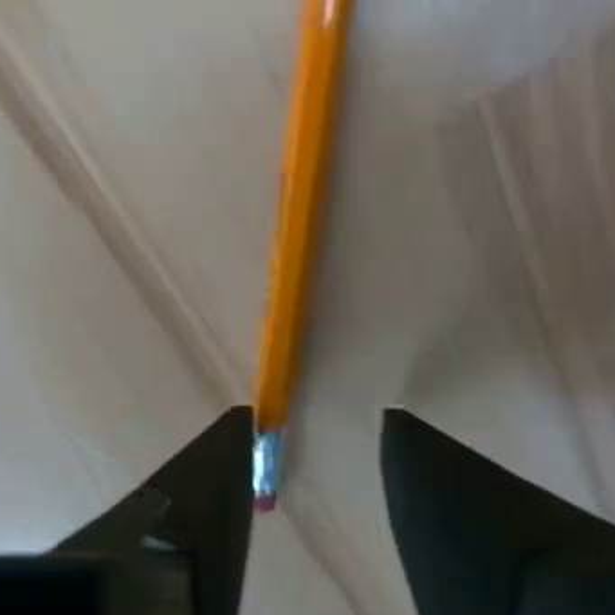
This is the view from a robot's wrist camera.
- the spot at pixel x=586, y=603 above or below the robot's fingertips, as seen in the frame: below
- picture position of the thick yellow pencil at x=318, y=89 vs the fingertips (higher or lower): higher
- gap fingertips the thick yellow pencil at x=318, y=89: 6.1 cm
